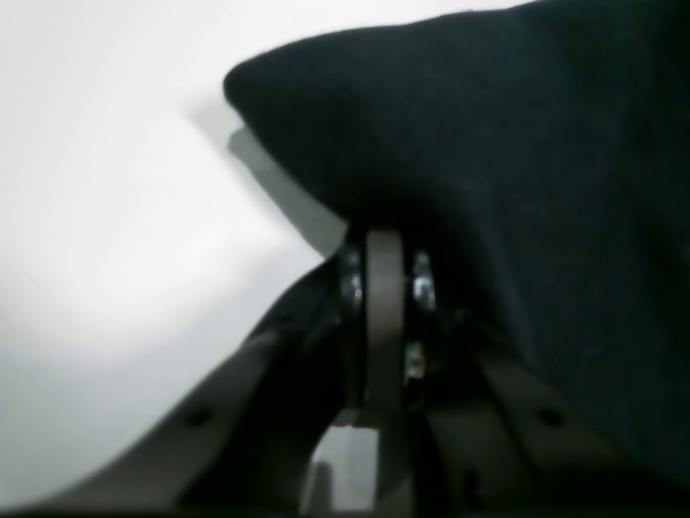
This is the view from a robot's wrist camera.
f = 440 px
> distance from camera to the spot at pixel [22, 438]? A rough figure will do.
12cm
> Farther one, the spot at pixel [146, 412] or the spot at pixel [158, 488]?
the spot at pixel [146, 412]
> Tell me if the spot at pixel [101, 438] is nearer to the camera than 30cm. Write 1 for yes and 0 for no.
1
